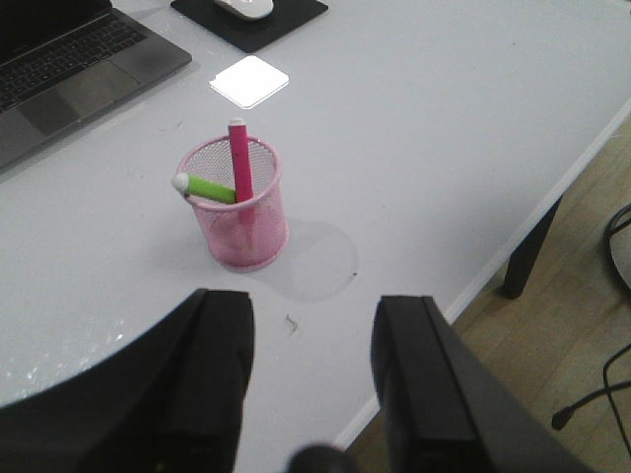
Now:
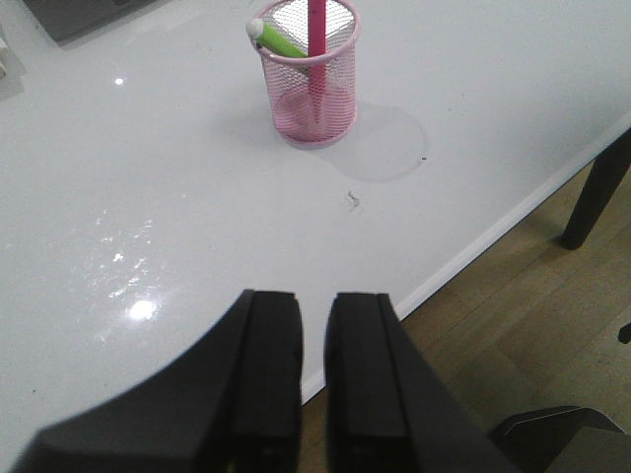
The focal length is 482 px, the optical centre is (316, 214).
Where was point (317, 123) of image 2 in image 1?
[252, 250]
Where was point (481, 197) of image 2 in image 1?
hidden
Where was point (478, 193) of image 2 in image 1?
hidden
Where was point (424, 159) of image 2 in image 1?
[355, 274]
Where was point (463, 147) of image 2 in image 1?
[390, 257]
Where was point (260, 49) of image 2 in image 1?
[188, 198]
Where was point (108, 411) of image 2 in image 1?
on the gripper
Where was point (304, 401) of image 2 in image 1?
out of view
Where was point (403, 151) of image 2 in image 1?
[335, 266]
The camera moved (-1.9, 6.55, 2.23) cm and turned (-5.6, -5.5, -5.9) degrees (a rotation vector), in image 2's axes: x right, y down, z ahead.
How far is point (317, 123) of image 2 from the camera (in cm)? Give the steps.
In image 1: (252, 250)
Lens distortion: small
Corrected for the turn = (252, 250) rotated by (5.6, 5.5, 5.9) degrees = (298, 198)
Parallax in y = 198 - 123 = 75 px
Pixels from centre = 198 - 214 = -16 px
Depth = (focal length × move down - pixels from centre × move ahead) / parallax = (482 × 6.55 - (-16) × 2.23) / 75 = (3157.1 - (-35.68)) / 75 = 3192.78 / 75 = 42.6 cm
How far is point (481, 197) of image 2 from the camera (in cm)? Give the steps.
In image 1: hidden, so can't triangulate
Depth ≈ 40.0 cm
